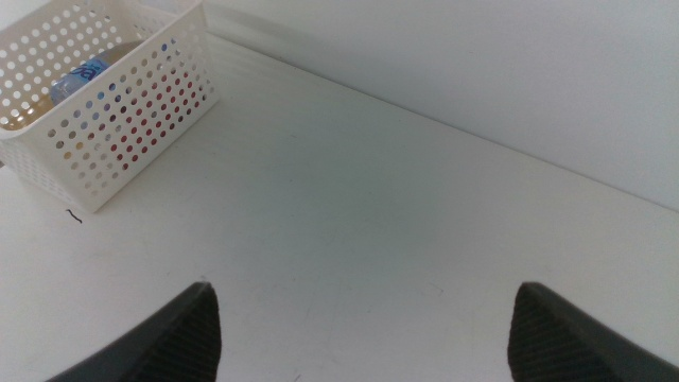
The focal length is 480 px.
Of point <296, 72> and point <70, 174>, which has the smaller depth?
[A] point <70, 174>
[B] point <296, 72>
[A]
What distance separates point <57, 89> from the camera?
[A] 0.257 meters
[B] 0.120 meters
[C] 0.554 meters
[C]
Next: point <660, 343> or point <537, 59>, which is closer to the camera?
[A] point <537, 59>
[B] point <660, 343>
[B]
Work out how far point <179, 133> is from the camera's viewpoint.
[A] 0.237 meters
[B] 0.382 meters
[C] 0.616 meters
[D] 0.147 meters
[C]
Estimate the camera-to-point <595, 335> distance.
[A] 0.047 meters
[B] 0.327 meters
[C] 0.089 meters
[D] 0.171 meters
[C]
